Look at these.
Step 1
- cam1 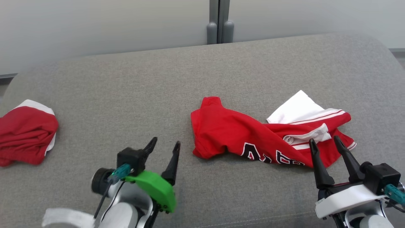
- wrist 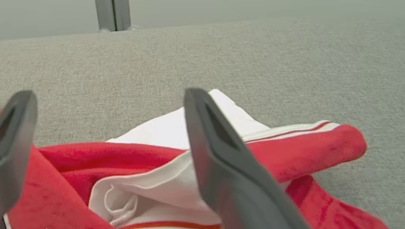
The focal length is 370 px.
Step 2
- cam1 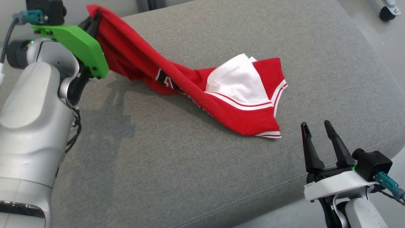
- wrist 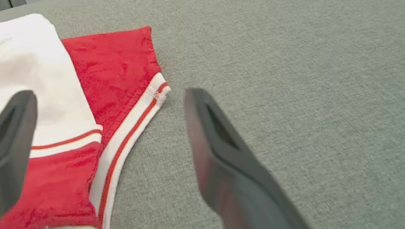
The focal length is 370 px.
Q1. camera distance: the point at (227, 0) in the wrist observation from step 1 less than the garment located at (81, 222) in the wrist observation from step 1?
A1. no

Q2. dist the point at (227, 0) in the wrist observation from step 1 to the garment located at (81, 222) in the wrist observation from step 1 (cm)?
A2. About 67.9 cm apart.

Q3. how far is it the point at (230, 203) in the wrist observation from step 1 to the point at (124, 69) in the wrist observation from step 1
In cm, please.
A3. My estimate is 33.8 cm.

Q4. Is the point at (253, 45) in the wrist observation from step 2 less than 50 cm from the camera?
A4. yes

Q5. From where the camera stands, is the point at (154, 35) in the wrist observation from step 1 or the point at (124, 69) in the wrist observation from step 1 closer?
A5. Going with the point at (124, 69) in the wrist observation from step 1.

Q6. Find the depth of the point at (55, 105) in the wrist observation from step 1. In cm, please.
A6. Approximately 34.4 cm.

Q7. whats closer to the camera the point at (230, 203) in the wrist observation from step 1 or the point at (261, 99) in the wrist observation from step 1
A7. The point at (230, 203) in the wrist observation from step 1 is nearer the lens.

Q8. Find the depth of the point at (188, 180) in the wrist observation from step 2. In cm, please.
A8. That's 23.1 cm.

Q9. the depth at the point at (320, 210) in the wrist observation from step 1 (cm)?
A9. About 24.3 cm from the camera.

